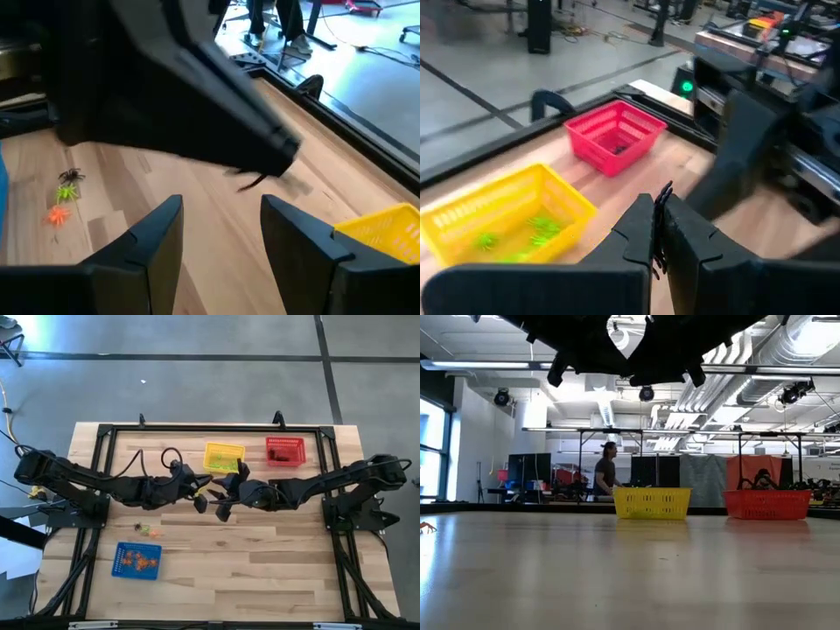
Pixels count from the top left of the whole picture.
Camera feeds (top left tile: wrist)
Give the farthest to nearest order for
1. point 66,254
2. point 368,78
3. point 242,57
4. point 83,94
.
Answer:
1. point 368,78
2. point 242,57
3. point 66,254
4. point 83,94

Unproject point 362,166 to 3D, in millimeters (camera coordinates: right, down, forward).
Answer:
(226, 13, 430)

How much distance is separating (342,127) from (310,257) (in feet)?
1.499

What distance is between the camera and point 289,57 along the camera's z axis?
280.9 centimetres

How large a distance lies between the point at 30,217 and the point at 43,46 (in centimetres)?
33.4

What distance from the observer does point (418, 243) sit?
0.299 m

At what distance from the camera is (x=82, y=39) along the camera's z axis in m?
0.075

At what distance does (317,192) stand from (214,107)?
1.114ft

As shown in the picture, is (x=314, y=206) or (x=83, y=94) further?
(x=314, y=206)

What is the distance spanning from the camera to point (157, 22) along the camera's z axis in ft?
0.286

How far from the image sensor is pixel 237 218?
1.162 ft

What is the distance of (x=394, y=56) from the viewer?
2854 mm

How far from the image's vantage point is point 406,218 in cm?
30.4

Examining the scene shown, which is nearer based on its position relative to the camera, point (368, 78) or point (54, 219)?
point (54, 219)

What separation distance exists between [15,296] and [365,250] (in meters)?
0.068

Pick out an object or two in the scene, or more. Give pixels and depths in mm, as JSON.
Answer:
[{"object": "tiny black trinket", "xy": [251, 183], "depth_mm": 392}]

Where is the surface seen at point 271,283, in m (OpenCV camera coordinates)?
(0.063, 0.131, 0.296)

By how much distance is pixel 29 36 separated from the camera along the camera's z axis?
0.079 metres
